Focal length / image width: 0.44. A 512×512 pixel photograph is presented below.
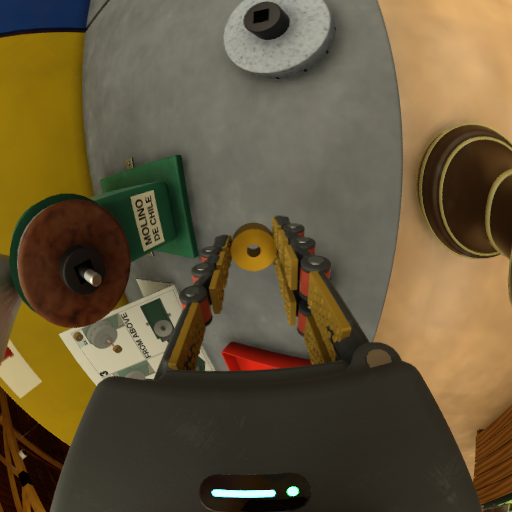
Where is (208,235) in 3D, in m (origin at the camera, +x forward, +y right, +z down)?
(0.342, -0.074, -0.032)

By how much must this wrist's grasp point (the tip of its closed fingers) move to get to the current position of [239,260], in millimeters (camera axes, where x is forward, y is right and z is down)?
(9, -11, 5)

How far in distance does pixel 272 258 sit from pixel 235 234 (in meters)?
0.04

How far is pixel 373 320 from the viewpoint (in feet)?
0.84

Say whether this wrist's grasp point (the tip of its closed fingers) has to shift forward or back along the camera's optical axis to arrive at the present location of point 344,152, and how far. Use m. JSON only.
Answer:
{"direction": "forward", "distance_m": 0.029}

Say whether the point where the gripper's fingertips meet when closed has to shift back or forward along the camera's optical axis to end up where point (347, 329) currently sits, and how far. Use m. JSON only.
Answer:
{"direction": "back", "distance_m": 0.105}

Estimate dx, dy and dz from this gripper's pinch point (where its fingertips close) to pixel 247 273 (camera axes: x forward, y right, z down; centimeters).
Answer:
(16.4, -1.0, 2.8)

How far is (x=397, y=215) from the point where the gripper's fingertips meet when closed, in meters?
0.15

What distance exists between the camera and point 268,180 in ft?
0.83

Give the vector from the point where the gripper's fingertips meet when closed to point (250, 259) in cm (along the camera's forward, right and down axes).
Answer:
(0.9, -0.2, 0.5)

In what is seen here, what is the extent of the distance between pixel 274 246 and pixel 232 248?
33 millimetres

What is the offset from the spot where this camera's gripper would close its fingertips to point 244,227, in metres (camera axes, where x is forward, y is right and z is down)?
(0.006, -0.007, -0.021)

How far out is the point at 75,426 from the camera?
447 millimetres

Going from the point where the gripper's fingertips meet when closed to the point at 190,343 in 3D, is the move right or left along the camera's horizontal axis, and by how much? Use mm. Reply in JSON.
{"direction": "left", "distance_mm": 24}

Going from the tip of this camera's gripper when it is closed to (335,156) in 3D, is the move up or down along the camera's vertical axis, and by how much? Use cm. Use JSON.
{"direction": "up", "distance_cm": 10.0}

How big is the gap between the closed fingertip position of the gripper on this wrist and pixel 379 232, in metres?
0.14

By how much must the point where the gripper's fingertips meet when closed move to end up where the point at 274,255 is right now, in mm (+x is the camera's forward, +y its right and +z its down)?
(8, 17, 1)

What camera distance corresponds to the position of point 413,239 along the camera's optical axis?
0.85 meters

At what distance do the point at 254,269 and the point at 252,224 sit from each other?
0.119 ft

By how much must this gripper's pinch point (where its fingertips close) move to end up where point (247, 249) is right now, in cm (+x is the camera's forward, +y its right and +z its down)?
(1.4, -0.4, -0.4)
